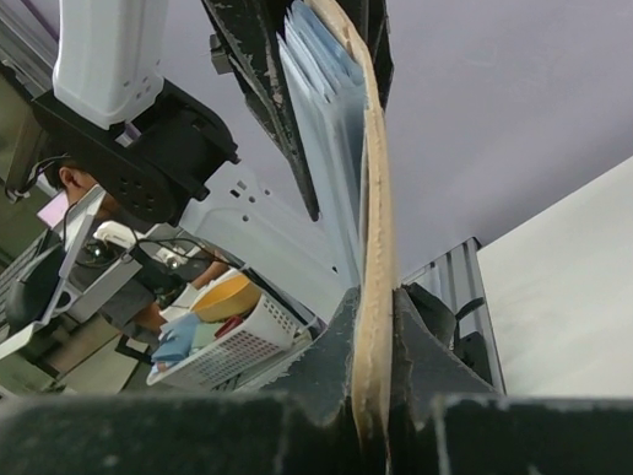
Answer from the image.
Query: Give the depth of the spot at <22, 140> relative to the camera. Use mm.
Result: about 686 mm
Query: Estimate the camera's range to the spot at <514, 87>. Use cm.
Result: about 66.1 cm
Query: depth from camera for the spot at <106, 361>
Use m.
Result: about 4.620 m
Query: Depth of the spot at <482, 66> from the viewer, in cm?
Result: about 65.4 cm
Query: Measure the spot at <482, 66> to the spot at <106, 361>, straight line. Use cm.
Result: about 458.1 cm
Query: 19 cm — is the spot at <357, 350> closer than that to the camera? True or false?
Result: true
